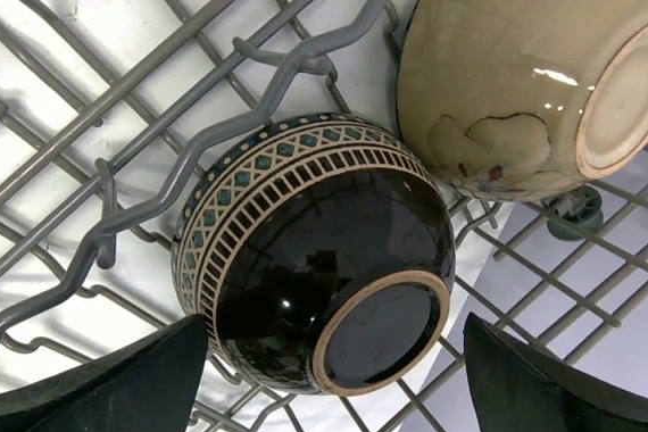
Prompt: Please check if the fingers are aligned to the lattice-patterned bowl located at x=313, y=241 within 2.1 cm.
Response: Nope.

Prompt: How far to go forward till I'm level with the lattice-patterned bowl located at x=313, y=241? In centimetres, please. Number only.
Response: 0.9

